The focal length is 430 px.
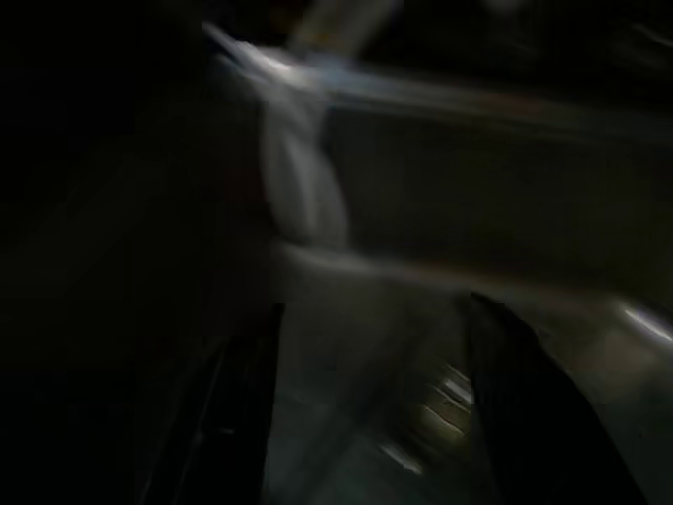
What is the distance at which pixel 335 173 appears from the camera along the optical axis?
392 mm

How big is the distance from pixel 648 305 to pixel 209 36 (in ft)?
1.58

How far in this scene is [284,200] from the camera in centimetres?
42.2

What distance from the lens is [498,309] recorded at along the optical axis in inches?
3.88

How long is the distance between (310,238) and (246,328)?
36.2 cm

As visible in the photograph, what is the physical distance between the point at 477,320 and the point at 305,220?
347 millimetres

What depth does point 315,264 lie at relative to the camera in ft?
1.53

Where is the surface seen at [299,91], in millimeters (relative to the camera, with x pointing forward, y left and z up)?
(358, 31, 131)

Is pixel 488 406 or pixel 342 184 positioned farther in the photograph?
pixel 342 184

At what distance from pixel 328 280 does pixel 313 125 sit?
0.552 feet

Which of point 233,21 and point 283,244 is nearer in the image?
point 233,21

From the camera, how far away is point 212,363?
0.08 m

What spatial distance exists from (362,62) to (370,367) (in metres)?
0.27

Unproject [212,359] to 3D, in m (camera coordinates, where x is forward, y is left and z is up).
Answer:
(0.084, 0.024, -0.022)

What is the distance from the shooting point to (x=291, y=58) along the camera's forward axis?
0.36 meters

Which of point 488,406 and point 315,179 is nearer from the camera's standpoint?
point 488,406

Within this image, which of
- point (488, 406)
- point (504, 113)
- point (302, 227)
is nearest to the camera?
point (488, 406)

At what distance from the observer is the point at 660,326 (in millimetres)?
421

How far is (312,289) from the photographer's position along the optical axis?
45.5 cm

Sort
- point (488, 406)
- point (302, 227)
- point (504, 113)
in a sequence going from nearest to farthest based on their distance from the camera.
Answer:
1. point (488, 406)
2. point (504, 113)
3. point (302, 227)

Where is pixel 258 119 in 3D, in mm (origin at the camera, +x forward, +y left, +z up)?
(370, 67, 111)

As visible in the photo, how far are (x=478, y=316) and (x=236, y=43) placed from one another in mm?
339

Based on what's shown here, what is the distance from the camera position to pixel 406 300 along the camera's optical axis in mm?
438
